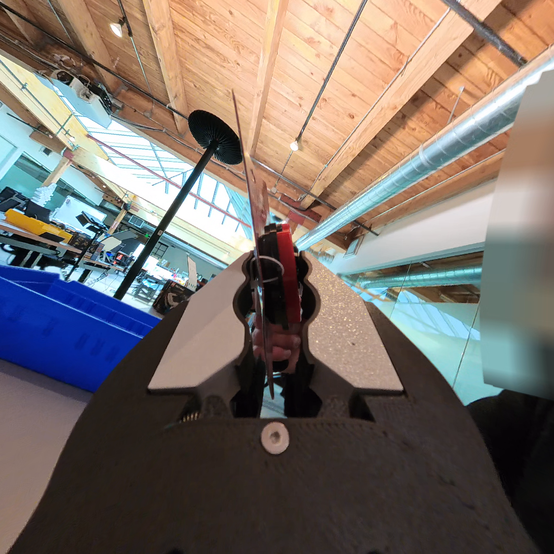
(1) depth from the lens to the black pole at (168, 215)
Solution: It's about 1.46 m away.
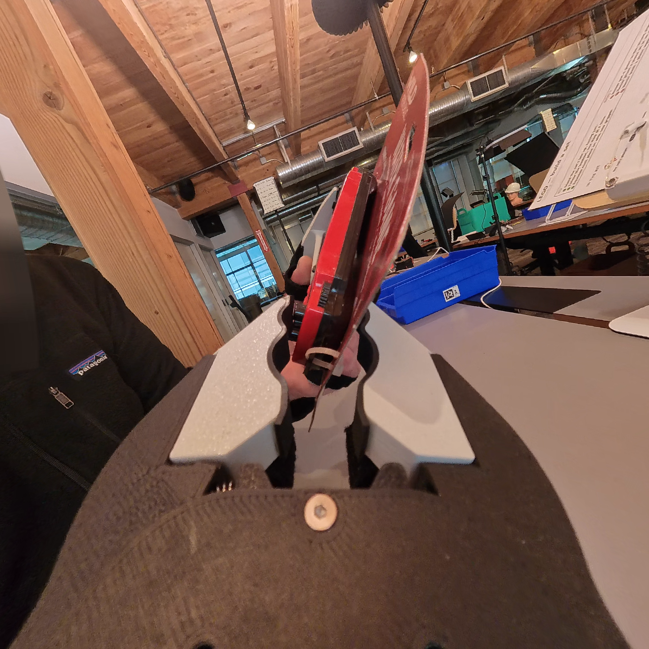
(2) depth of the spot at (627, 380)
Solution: It's about 0.27 m away.
